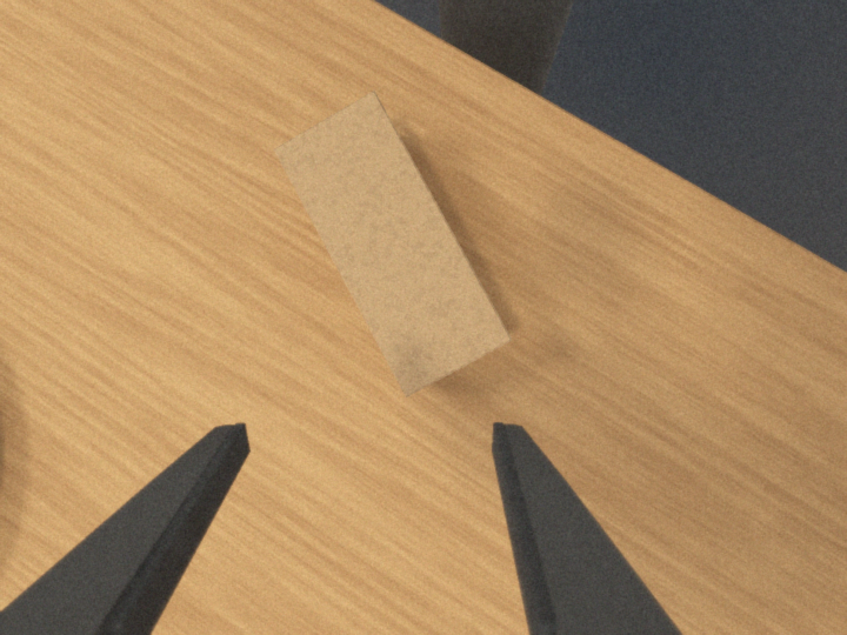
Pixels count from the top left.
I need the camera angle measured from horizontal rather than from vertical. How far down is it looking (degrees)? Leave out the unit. 85
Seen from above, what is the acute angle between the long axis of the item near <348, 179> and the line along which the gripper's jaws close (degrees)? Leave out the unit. 62
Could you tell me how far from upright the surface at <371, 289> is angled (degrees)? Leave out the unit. 90
